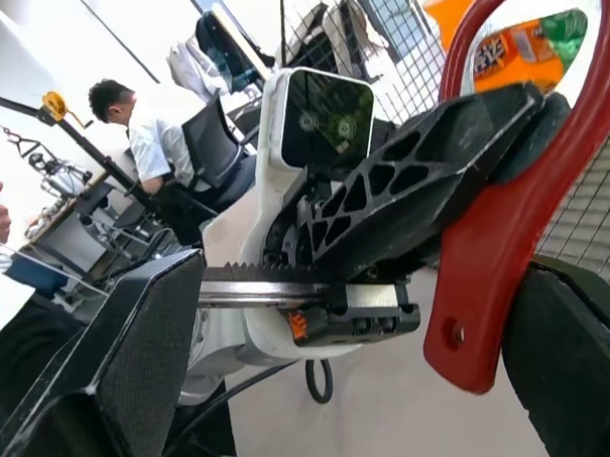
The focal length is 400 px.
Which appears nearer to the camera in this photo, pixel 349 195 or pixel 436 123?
pixel 436 123

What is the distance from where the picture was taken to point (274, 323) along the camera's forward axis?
0.146 m

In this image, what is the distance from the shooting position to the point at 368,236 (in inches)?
3.74

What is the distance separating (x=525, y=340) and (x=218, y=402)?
0.284m

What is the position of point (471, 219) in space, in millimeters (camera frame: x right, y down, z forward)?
(33, -2, 78)

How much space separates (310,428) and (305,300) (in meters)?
0.193

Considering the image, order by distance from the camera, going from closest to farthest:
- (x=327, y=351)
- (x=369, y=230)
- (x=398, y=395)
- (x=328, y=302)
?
(x=369, y=230) → (x=328, y=302) → (x=327, y=351) → (x=398, y=395)

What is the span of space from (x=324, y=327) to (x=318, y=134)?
0.083 meters

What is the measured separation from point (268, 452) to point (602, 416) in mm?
263

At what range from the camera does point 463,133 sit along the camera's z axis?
0.077 meters

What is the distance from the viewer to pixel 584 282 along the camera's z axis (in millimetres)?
69

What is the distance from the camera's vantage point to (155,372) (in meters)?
0.070

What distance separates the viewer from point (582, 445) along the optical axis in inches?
2.52

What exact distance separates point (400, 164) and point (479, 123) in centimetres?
1.8

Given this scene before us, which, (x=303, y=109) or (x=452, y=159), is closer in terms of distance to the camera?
(x=452, y=159)

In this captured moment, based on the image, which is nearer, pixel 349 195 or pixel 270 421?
pixel 349 195

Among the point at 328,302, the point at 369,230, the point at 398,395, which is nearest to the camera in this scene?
the point at 369,230

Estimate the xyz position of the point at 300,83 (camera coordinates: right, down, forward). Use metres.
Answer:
(-0.002, -0.059, 0.161)

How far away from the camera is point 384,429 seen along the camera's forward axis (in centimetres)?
23.6

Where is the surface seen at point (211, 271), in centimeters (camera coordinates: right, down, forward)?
(-2.5, 1.1, 10.6)

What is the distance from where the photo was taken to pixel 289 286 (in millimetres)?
113

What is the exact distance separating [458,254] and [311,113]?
10.1 cm

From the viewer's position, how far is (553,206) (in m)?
0.071
